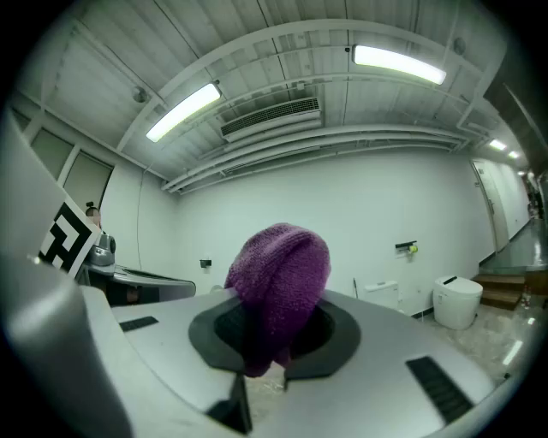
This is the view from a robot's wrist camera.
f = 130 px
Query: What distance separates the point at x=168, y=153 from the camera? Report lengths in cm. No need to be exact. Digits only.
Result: 179
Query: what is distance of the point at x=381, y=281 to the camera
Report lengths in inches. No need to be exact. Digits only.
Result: 50
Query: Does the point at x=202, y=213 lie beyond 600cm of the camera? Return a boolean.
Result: false
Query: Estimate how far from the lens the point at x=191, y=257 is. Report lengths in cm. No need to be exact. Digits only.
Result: 208
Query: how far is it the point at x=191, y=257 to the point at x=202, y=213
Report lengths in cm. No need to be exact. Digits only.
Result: 86
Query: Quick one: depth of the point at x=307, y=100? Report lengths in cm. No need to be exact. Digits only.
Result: 118
